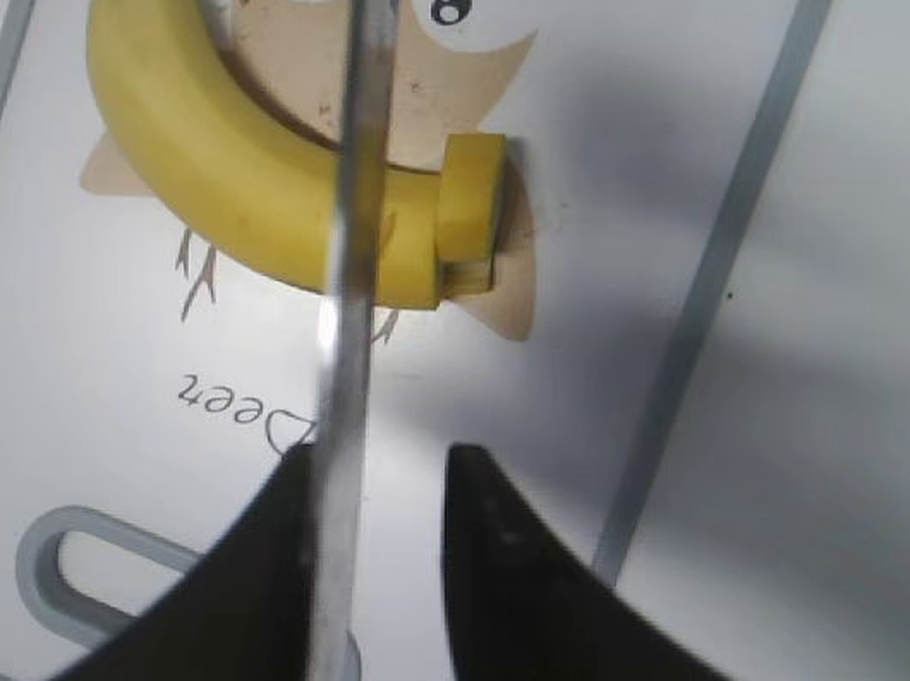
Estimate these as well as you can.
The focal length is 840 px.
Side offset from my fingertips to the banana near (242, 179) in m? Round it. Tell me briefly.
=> Just about 0.04 m left.
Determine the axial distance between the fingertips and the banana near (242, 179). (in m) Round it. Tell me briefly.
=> Approximately 0.11 m.
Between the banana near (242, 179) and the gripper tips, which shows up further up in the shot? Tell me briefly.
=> The banana near (242, 179) is further up in the shot.
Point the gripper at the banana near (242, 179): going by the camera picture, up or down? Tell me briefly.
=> I'd say up.
